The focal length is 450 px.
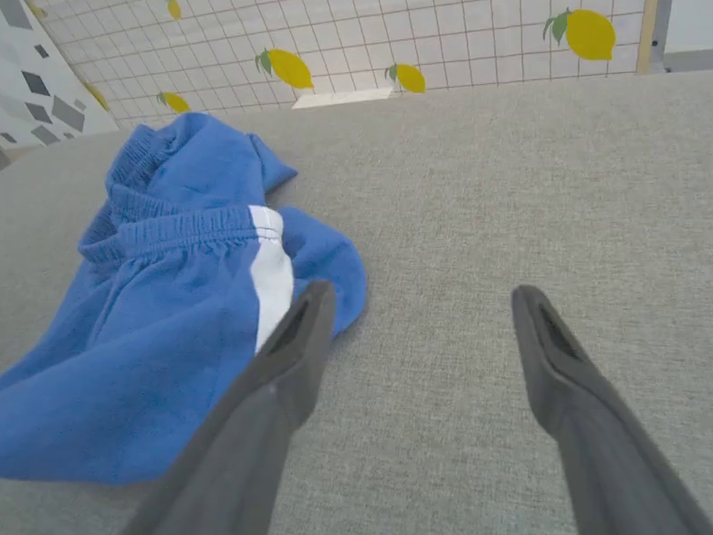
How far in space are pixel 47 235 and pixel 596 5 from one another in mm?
795

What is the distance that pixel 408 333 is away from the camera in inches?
8.30

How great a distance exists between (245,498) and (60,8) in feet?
4.22

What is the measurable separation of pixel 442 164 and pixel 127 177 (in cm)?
19.1

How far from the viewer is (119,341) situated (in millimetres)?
179

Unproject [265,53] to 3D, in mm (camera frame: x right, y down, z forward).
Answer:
(-186, -442, 945)

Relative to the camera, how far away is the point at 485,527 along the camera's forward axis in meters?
0.15

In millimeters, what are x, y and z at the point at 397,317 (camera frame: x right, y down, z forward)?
(20, 24, 219)

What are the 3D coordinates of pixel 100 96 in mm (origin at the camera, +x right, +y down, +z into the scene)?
(-636, -430, 1185)

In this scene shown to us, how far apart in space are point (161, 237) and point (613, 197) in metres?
0.23

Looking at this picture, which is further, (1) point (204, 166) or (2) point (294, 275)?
(1) point (204, 166)

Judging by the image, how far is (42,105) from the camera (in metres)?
1.28

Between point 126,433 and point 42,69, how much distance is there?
1.33 metres

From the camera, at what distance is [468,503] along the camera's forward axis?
0.16 m

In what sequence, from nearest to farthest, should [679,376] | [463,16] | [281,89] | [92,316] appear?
[679,376], [92,316], [463,16], [281,89]

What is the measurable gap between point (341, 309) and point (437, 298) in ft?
0.15

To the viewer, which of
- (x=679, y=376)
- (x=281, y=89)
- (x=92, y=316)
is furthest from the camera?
(x=281, y=89)

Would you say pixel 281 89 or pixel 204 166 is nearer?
pixel 204 166

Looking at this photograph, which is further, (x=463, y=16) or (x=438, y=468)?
(x=463, y=16)

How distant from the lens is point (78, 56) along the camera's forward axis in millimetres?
1108

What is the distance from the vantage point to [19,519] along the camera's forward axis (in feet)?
0.71

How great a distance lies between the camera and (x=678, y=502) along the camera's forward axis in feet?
0.18

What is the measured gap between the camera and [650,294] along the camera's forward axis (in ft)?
0.61
